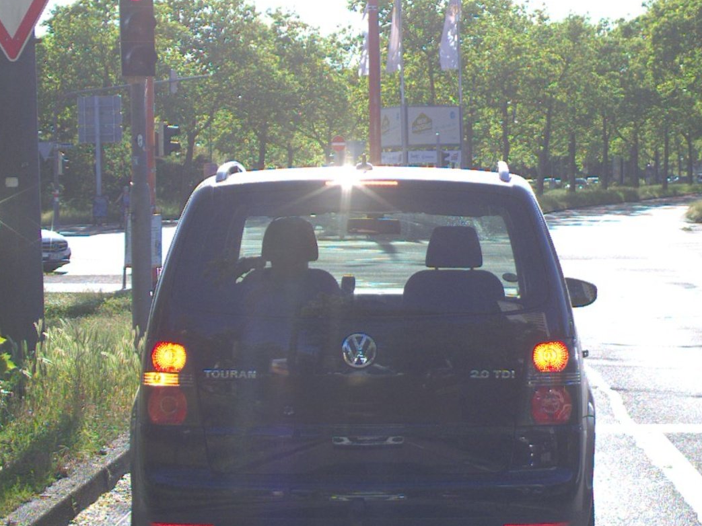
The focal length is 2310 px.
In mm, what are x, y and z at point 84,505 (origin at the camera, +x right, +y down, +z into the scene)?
(-1218, 1102, 10621)

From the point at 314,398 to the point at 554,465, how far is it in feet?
2.84

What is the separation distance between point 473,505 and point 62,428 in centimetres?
551

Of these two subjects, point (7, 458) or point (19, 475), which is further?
point (7, 458)

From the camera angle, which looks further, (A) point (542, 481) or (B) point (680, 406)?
(B) point (680, 406)

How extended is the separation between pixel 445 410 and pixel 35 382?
5.58m

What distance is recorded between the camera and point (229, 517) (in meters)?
7.97

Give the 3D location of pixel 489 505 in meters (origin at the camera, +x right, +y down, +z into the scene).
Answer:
(0.48, 0.83, 7.97)

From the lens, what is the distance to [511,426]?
312 inches

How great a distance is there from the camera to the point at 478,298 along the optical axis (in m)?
8.09

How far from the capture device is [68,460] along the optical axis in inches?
461

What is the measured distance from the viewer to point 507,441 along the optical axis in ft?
26.3

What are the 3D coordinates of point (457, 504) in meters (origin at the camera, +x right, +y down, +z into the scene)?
(0.37, 0.83, 7.97)

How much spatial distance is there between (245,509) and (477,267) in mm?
1161

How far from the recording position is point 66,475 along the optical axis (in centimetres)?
1130

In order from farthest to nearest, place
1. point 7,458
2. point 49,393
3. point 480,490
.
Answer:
point 49,393
point 7,458
point 480,490

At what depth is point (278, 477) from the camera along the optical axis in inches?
316

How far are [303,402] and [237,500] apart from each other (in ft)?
1.68

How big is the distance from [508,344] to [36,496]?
3355mm

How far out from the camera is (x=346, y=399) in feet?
26.5

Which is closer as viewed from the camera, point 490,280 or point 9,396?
point 490,280

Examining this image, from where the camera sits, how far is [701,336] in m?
25.7

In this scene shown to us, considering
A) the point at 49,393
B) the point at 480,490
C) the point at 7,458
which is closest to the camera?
the point at 480,490
